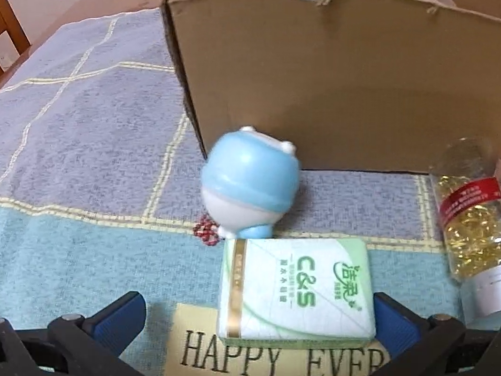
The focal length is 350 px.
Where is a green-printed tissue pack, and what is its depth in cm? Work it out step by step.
Location: (288, 292)
Edge pixels: (220, 293), (371, 292)
Apparent span = √((371 − 220)² + (293 − 292)²) = 151 px
Actual span ≈ 6.2 cm
Distance = focal length × actual span / apparent span = 350 × 6.2 / 151 = 14.4 cm
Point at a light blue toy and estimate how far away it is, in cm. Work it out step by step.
Location: (251, 171)
Edge pixels: (203, 169), (291, 204)
Apparent span = √((291 − 203)² + (204 − 169)²) = 95 px
Actual span ≈ 4.3 cm
Distance = focal length × actual span / apparent span = 350 × 4.3 / 95 = 15.8 cm
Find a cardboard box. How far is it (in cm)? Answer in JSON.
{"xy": [368, 80], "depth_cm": 13.6}
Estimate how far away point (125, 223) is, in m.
0.188
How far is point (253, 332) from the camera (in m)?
0.130
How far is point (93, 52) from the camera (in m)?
0.312
